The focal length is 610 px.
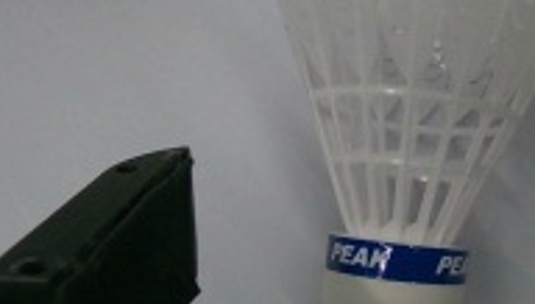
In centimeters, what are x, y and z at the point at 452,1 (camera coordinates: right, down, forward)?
(3.1, -2.5, 9.7)

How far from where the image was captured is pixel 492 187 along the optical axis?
0.13 meters

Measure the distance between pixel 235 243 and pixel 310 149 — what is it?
27 mm

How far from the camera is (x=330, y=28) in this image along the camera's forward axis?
0.10m

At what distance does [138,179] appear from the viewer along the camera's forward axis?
0.276ft

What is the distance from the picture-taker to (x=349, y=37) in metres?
0.10

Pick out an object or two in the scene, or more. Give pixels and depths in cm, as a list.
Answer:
- white feather-style shuttlecock (405,146): 10.3 cm

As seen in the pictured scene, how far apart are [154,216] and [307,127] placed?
0.225 ft

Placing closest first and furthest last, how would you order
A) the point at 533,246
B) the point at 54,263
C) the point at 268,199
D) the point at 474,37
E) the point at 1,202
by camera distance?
1. the point at 54,263
2. the point at 474,37
3. the point at 533,246
4. the point at 268,199
5. the point at 1,202

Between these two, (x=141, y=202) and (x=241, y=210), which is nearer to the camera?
(x=141, y=202)

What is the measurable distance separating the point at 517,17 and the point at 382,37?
23mm

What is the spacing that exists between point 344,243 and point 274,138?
42 millimetres

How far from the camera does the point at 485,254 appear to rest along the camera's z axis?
4.79 inches

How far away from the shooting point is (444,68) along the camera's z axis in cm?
10.1

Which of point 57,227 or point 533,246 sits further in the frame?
point 533,246

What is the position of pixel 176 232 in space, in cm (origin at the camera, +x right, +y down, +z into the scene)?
(-1.2, 1.1, 8.8)

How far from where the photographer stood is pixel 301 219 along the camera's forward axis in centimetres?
13.6

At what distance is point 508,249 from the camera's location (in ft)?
0.40
